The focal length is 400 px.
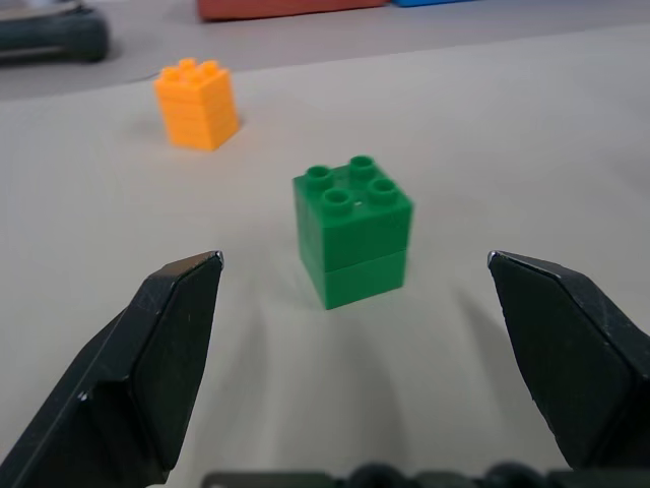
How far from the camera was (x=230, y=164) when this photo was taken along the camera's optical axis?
220mm

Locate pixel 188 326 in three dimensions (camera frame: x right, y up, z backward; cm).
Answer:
(-2.6, -1.6, -7.9)

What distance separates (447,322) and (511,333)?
0.132 ft

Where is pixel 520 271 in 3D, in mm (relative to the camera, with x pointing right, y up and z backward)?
(45, -6, -91)

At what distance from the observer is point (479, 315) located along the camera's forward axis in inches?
5.33

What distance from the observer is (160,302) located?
7.1cm

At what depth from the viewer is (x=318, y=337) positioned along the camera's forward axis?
132mm

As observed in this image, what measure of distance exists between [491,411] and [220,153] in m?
0.187

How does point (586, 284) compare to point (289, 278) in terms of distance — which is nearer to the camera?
point (586, 284)

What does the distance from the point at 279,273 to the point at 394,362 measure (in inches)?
2.19

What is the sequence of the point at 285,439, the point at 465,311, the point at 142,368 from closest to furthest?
the point at 142,368 → the point at 285,439 → the point at 465,311

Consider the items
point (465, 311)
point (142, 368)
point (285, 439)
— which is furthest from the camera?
point (465, 311)

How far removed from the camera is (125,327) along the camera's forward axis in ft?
0.216

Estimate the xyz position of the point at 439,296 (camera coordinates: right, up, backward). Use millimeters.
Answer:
(41, -18, -143)

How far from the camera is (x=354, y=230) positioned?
4.97 inches

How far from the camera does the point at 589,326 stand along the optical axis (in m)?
0.067

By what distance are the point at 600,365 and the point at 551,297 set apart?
0.016 metres

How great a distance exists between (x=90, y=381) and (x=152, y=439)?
0.58 inches

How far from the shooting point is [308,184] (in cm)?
13.6

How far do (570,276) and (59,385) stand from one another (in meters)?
0.091

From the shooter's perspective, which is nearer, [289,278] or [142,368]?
[142,368]

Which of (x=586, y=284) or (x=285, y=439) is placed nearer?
(x=586, y=284)

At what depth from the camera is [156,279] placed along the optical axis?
0.254 feet
